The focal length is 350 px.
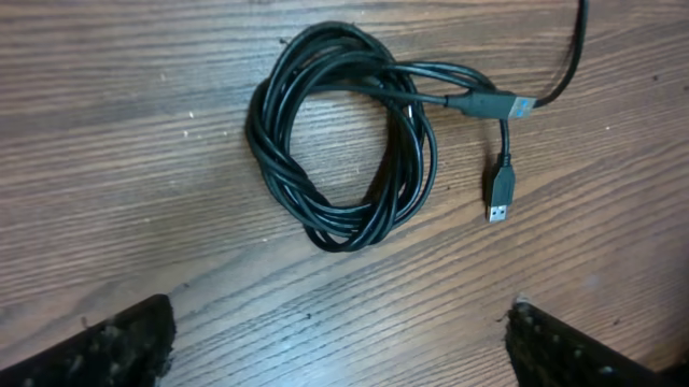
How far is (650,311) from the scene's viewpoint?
0.969 feet

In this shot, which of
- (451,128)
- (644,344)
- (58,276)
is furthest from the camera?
(644,344)

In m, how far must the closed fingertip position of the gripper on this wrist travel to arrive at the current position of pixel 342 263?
0.125

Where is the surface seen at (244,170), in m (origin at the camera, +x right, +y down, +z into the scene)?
(-0.057, -0.013, 0.198)

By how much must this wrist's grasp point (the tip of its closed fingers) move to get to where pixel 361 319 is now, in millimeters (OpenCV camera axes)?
(11, 49, 133)

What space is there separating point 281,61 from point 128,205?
0.112 metres

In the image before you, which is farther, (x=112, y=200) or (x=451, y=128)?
(x=451, y=128)

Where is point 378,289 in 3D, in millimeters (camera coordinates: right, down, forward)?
(21, 63, 229)

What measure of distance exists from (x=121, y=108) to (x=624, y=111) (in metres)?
0.336

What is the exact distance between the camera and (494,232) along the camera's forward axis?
0.805ft

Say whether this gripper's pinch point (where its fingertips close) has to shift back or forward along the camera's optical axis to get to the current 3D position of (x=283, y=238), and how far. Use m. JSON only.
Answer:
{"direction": "forward", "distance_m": 0.113}

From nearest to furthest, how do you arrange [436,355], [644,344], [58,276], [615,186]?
1. [58,276]
2. [436,355]
3. [615,186]
4. [644,344]

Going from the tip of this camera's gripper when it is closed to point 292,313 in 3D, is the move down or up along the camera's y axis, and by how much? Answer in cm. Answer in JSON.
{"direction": "down", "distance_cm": 4.0}

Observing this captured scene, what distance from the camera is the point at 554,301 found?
26.8 centimetres

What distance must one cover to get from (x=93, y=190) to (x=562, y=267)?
31.4 cm

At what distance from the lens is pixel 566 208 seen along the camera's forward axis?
25.9cm

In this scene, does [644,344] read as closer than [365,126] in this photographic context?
No

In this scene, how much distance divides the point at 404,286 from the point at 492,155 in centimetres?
10.7

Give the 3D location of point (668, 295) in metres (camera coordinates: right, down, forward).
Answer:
(0.277, 0.087, 0.298)

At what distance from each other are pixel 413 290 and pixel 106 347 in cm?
19.5

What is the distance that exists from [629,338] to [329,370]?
0.259 metres

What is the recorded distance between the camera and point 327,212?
19.6cm

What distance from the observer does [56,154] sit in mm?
174

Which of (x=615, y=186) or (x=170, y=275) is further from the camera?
(x=615, y=186)

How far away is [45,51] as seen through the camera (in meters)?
0.168

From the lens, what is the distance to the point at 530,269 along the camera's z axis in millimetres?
257

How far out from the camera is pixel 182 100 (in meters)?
0.185
